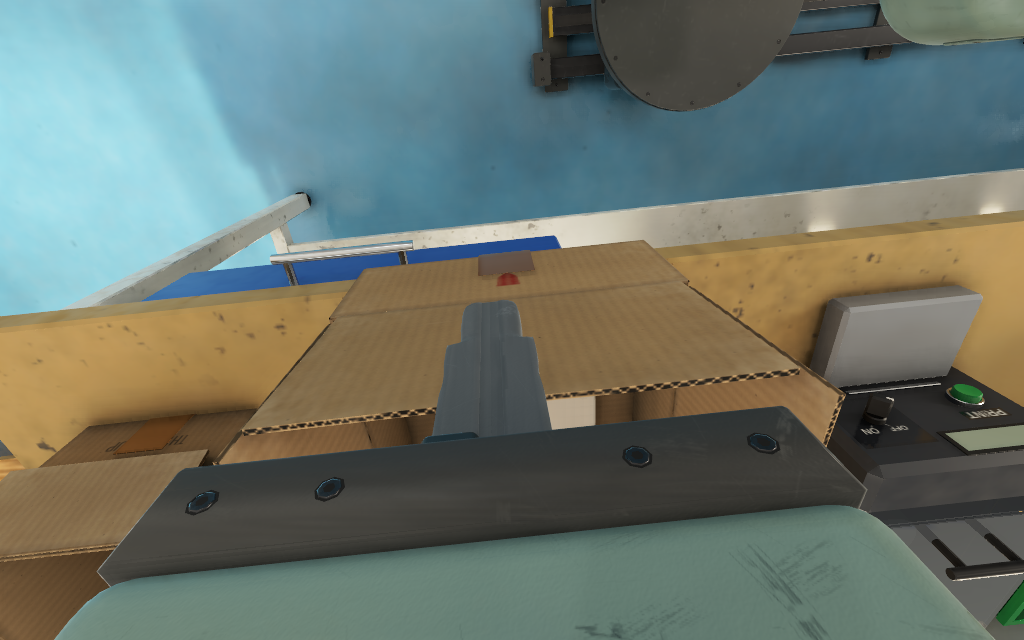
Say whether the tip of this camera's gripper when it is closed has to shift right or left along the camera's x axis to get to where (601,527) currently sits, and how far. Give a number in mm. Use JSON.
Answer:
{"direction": "right", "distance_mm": 20}

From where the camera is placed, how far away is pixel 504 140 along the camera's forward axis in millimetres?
1143

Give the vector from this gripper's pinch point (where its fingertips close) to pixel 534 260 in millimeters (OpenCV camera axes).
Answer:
(27, -55, 214)

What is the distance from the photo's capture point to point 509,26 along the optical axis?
40.39 inches

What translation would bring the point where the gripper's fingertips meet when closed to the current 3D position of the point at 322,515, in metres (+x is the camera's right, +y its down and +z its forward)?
(-0.021, 0.028, -0.099)

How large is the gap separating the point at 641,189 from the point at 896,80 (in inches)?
27.74

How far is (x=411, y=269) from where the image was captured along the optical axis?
1.264ft

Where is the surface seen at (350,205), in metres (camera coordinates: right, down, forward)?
(-0.456, -0.323, 1.199)

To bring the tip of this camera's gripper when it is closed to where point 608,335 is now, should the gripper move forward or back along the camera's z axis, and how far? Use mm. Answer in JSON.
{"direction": "forward", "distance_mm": 76}

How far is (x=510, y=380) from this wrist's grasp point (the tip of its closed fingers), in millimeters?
54

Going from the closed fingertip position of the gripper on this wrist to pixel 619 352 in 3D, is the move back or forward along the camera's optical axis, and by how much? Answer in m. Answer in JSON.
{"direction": "forward", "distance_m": 0.056}

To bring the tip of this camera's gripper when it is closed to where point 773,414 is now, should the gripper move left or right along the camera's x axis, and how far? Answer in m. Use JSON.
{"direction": "right", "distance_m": 0.054}

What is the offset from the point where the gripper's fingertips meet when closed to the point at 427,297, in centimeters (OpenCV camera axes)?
(-5.7, -1.9, 16.2)

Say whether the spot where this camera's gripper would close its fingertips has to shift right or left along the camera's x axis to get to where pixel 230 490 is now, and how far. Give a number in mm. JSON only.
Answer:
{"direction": "left", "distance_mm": 39}

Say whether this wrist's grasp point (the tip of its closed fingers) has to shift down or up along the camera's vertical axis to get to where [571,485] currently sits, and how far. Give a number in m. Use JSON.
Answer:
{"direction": "down", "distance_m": 0.024}

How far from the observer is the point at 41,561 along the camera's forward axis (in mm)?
406

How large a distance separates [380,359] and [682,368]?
0.522ft

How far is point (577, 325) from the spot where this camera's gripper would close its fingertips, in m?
0.104

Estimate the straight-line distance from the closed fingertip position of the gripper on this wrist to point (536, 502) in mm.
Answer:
104

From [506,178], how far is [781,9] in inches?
26.97
